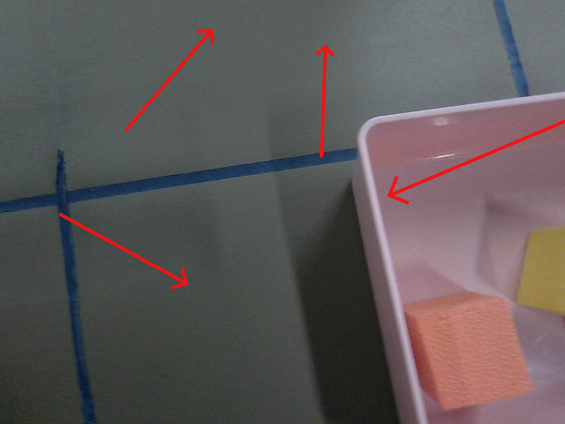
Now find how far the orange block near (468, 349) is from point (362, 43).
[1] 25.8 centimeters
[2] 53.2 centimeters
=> [1]
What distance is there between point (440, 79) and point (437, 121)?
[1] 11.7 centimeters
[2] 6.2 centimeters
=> [1]
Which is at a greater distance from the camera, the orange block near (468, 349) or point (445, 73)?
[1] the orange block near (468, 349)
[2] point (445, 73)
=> [2]
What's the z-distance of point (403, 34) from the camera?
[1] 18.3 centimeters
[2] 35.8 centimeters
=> [2]
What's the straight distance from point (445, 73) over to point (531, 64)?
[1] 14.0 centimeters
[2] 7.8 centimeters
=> [2]
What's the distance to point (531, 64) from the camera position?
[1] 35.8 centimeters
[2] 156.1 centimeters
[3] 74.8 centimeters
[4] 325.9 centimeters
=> [1]
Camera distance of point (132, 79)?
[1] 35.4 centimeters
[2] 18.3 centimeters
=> [1]
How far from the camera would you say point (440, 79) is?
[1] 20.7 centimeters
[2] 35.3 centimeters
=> [2]
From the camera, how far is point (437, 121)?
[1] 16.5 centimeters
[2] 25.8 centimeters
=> [2]
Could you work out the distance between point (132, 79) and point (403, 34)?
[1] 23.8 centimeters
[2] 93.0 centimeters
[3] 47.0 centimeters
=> [1]
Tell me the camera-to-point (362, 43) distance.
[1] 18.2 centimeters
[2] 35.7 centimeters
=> [2]
